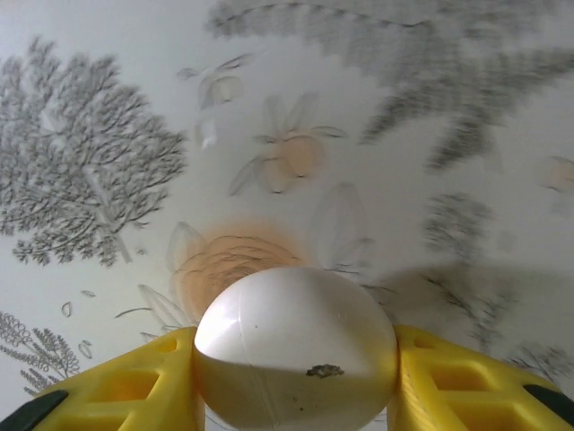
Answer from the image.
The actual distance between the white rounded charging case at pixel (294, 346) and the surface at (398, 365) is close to 3cm.
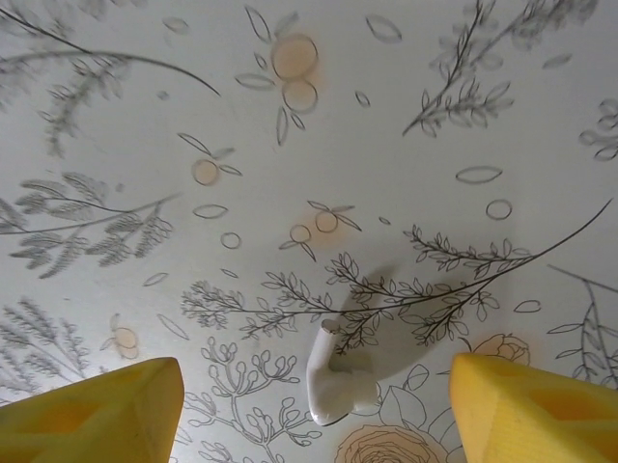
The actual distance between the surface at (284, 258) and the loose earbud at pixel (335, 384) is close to 4cm.
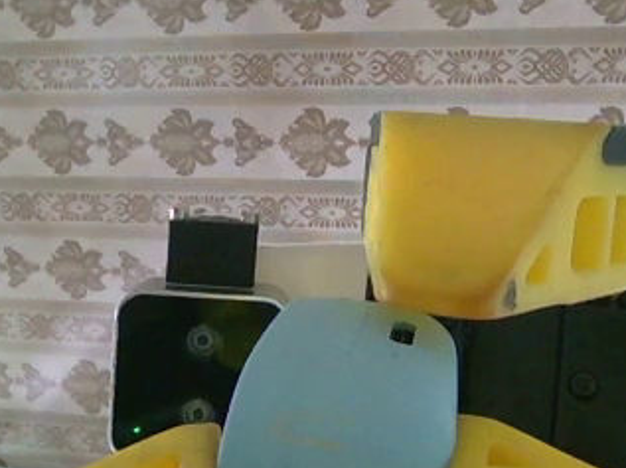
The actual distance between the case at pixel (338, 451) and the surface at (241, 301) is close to 10cm.
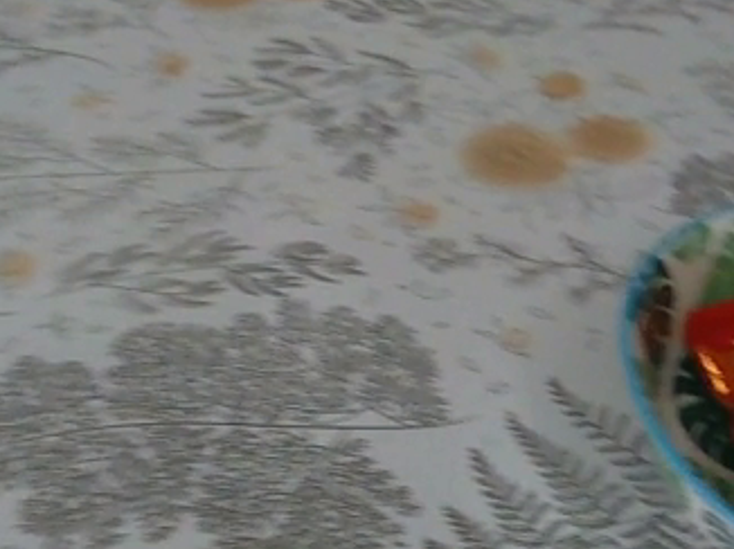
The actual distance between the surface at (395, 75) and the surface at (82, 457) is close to 22cm.
